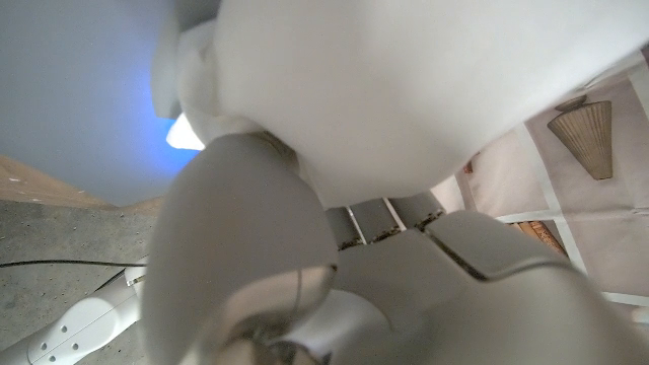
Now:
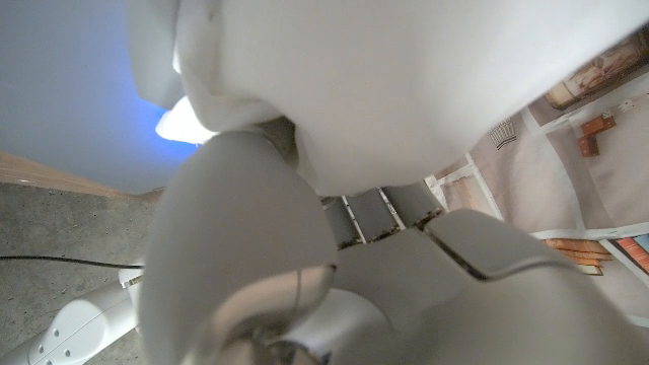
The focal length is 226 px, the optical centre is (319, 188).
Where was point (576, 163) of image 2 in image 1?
[465, 196]
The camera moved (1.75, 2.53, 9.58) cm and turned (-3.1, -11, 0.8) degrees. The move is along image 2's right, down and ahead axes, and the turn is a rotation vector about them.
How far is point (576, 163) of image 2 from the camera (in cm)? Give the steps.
In image 1: (465, 196)
Lens distortion: small
With the camera's turn undone = (465, 196) rotated by (3.1, 11, -0.8) degrees = (536, 181)
Shift in x = 536 - 576 = -40 px
Pixels from centre = 536 - 319 = 217 px
Depth = (focal length * move right - pixels from centre * move ahead) / shift = (226 * 1.75 - 217 * 9.58) / (-40) = (395.5 - 2078.86) / (-40) = -1683.36 / (-40) = 42.1 cm
